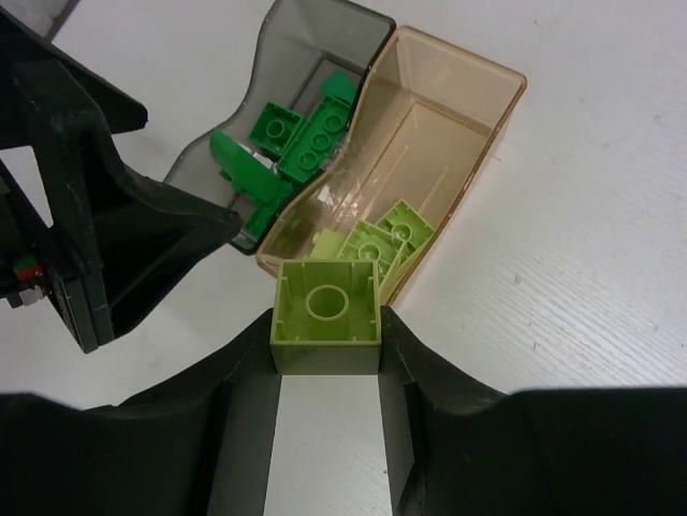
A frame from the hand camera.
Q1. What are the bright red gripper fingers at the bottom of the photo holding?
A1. The fingers are black, and they hold a light green block.

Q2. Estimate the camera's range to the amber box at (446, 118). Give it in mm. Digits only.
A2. 291

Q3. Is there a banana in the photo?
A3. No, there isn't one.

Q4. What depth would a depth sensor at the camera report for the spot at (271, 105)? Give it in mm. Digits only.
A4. 300

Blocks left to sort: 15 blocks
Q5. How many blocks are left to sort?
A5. 15 blocks

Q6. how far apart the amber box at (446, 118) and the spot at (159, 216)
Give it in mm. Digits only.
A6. 210

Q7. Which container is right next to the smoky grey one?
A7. The clear amber-tinted container.

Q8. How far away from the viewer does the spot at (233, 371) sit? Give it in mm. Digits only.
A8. 89

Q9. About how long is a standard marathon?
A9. About 42 kilometres.

